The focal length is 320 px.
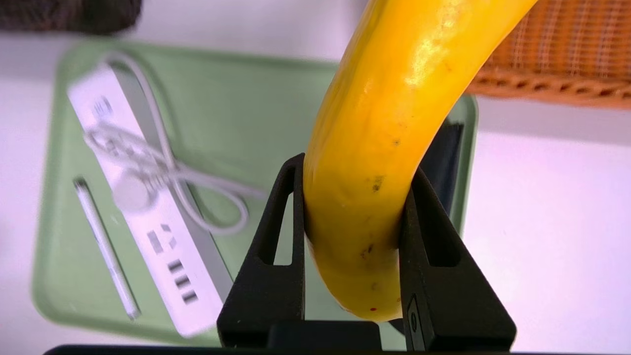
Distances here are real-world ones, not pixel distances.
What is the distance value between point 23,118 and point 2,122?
0.075 ft

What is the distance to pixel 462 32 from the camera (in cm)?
6.9

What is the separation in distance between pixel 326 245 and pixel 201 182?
0.697 feet

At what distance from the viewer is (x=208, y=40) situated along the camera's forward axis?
0.983 feet

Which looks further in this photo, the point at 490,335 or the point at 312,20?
the point at 312,20

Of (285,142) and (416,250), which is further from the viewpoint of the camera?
(285,142)

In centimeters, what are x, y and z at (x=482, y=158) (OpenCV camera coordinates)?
(14.5, -1.6, 27.8)

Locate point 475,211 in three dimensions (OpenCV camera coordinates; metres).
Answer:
(0.139, 0.030, 0.277)

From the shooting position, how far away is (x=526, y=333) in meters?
0.272

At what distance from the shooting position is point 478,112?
271mm

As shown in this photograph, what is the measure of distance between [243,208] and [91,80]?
6.62 inches

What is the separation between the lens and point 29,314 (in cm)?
31.6

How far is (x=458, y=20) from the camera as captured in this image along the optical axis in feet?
0.223

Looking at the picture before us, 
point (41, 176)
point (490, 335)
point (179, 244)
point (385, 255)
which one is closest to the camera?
point (490, 335)

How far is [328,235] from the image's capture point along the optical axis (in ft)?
0.329

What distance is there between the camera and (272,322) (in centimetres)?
6.5

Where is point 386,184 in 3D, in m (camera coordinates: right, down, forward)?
(0.019, 0.002, 0.088)

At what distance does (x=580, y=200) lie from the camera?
0.269 metres

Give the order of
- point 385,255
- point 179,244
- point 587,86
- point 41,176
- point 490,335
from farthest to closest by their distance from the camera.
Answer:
point 41,176 > point 179,244 > point 587,86 > point 385,255 > point 490,335

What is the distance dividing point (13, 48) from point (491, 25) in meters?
0.430

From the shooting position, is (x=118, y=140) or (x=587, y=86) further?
(x=118, y=140)

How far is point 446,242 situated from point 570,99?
0.553 ft

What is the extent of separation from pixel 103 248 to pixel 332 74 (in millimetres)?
267
